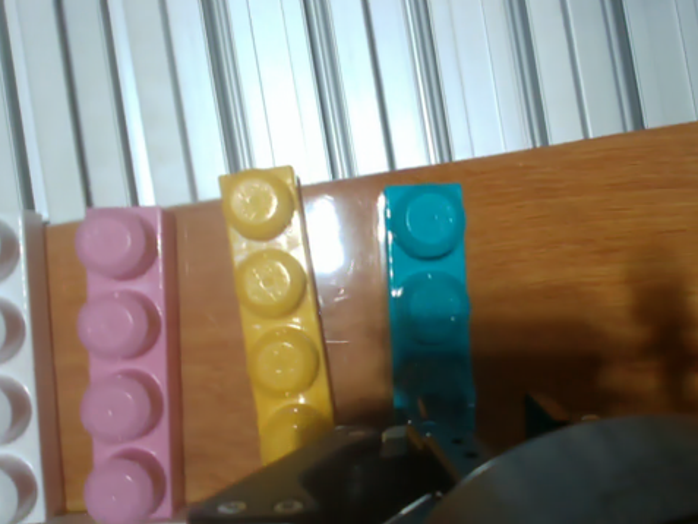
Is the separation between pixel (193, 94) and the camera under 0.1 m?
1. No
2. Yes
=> 1
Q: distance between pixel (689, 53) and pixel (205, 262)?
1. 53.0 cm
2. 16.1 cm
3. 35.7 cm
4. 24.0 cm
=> 4
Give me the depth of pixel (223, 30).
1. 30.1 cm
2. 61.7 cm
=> 1
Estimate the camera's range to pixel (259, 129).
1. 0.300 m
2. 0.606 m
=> 1
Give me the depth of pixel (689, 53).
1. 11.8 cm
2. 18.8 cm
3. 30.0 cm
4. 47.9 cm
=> 3
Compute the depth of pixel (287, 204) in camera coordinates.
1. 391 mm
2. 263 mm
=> 2
